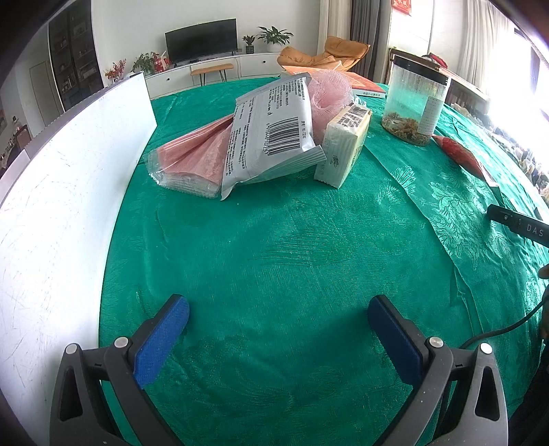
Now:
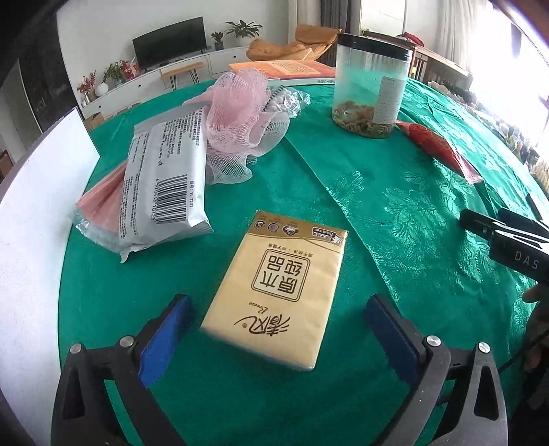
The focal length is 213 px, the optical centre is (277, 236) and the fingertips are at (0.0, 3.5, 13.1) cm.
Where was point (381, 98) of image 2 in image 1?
[425, 113]
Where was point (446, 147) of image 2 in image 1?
[472, 158]
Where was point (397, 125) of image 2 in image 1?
[433, 138]
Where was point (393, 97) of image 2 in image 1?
[434, 114]
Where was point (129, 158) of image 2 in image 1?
[236, 116]
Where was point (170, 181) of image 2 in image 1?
[281, 122]
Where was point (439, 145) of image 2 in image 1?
[466, 155]
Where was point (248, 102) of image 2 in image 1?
[341, 93]
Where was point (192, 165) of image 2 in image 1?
[302, 111]
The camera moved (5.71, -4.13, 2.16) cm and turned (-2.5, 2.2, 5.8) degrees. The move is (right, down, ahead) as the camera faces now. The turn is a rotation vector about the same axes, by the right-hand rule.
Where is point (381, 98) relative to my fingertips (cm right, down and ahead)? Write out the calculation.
In image 1: (425, 113)
Lens distortion: too large to triangulate
Depth ≈ 16.3 cm
Right of the camera ≈ 10.5 cm
Down from the camera ≈ -14.0 cm
From the fingertips = (right, down, depth) − fingertips = (10.5, -14.0, 16.3) − (0.0, 3.5, 13.1) = (10.5, -17.5, 3.2) cm
Would the fingertips close on that exact spot? no
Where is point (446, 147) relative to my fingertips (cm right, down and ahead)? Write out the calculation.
In image 1: (472, 158)
Lens distortion: too large to triangulate
Depth ≈ 15.4 cm
Right of the camera ≈ 17.6 cm
Down from the camera ≈ -9.3 cm
From the fingertips = (right, down, depth) − fingertips = (17.6, -9.3, 15.4) − (0.0, 3.5, 13.1) = (17.6, -12.8, 2.3) cm
Would the fingertips close on that exact spot? no
